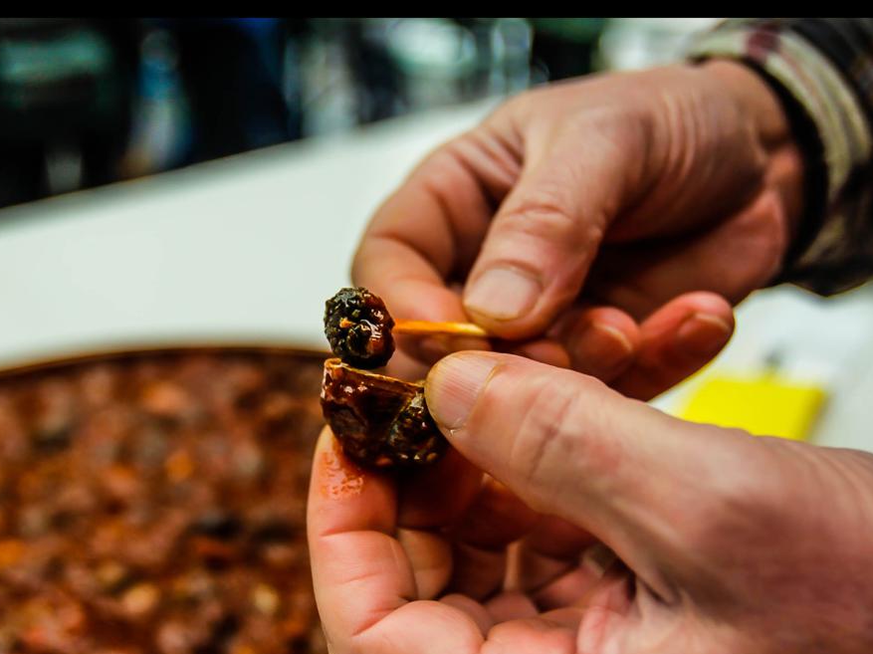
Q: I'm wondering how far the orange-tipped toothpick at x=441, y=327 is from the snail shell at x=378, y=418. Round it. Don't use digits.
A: Four centimetres
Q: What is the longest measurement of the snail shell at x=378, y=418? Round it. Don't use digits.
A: Three centimetres
